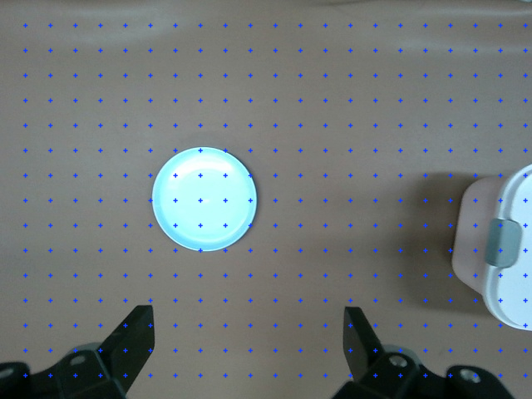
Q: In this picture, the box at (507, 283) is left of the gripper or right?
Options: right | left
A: right
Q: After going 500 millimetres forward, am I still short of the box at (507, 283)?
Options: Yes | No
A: No
